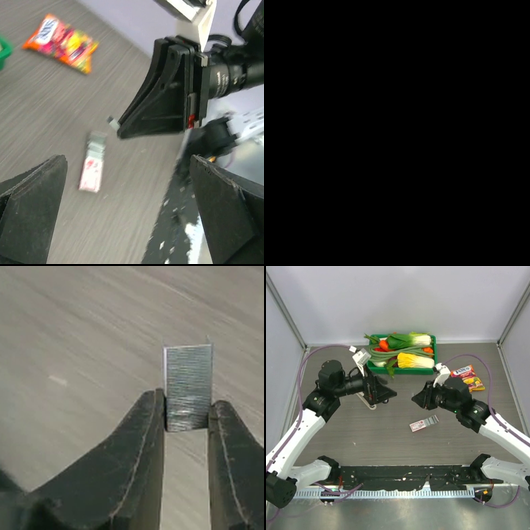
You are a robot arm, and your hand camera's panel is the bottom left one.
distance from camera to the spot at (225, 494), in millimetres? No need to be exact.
The spot at (225, 494) has a depth from the camera of 83 millimeters.
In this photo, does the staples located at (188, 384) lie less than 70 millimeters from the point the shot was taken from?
no
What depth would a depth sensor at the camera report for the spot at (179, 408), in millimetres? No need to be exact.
The camera's distance to the spot at (179, 408) comes out to 141 millimeters.
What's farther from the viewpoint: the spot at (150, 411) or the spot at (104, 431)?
Of the spot at (150, 411) and the spot at (104, 431), the more distant from the viewpoint is the spot at (104, 431).
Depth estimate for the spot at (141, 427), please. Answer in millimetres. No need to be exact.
The camera's distance to the spot at (141, 427) comes out to 118 millimeters.
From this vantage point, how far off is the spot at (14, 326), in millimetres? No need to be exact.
From the viewpoint of this photo, the spot at (14, 326) is 542 millimeters away.
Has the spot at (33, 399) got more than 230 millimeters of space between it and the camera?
yes
